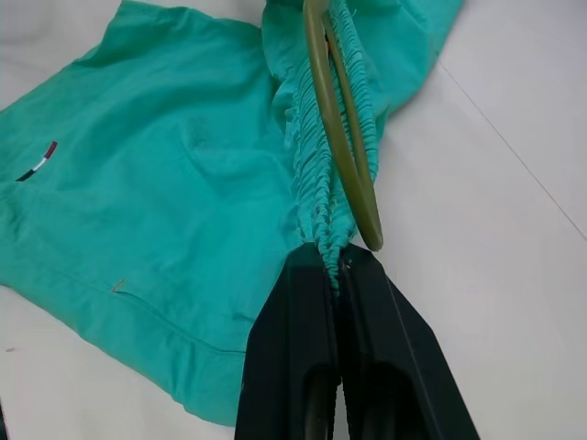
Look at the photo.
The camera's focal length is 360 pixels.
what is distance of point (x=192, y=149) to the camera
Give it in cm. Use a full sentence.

In camera coordinates, point (x=192, y=149) has a depth of 22.7 cm.

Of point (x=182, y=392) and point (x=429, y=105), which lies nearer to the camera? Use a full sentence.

For point (x=182, y=392) versus point (x=429, y=105), closer to the camera is point (x=182, y=392).

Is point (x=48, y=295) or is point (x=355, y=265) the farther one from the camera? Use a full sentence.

Depth comparison of point (x=48, y=295) and point (x=355, y=265): the farther is point (x=48, y=295).

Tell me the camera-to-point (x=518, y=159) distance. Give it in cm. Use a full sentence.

The distance between the lens and point (x=518, y=159) is 27.9 cm.

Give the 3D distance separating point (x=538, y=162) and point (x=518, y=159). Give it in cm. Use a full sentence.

The direct distance between point (x=538, y=162) and point (x=518, y=159) works out to 1.7 cm.

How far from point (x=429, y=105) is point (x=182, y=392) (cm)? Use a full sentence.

The distance separating point (x=182, y=392) and point (x=429, y=105) is roughly 26.3 cm.

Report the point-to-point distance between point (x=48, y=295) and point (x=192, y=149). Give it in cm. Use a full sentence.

The direct distance between point (x=48, y=295) and point (x=192, y=149) works out to 11.3 cm.

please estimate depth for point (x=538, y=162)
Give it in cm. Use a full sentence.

From where the picture was taken, point (x=538, y=162) is about 28.0 cm away.

